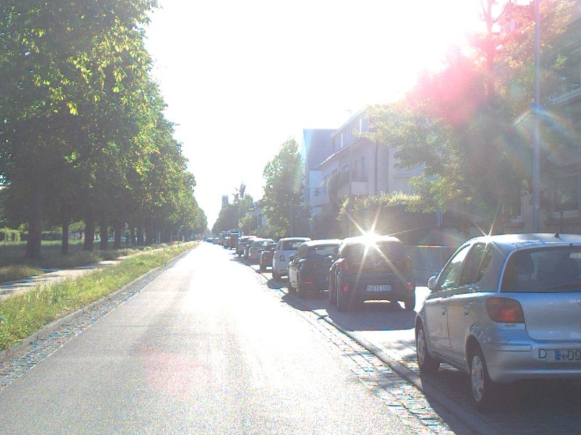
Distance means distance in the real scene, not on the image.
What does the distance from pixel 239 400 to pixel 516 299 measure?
8.60 ft

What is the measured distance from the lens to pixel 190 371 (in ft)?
33.9

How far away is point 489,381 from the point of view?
27.1 feet

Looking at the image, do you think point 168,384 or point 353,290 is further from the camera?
point 353,290

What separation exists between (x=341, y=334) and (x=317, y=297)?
28.2 feet

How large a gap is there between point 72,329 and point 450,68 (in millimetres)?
12496

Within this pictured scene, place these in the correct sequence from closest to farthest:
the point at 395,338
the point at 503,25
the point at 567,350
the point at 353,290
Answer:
the point at 567,350 → the point at 395,338 → the point at 353,290 → the point at 503,25

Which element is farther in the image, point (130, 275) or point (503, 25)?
point (130, 275)

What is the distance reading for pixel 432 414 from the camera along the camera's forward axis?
27.2ft

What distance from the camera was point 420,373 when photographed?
34.2 ft

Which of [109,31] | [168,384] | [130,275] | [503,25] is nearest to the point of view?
[168,384]

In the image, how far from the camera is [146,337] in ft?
44.5

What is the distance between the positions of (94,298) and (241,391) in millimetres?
13343

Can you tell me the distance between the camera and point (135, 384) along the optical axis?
9322 millimetres

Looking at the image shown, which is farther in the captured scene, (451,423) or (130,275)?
(130,275)

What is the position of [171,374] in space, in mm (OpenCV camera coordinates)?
(-1310, 1646, 10207)

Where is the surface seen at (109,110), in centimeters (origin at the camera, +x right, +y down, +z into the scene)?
(-777, -439, 3988)

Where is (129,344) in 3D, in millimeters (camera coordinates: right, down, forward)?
(-2213, 1668, 12769)

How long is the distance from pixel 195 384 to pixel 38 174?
37.0m

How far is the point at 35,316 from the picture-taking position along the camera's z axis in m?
15.3

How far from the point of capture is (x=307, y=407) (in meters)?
8.46

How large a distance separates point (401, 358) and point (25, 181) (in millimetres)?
40979

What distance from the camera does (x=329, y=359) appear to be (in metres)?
11.7
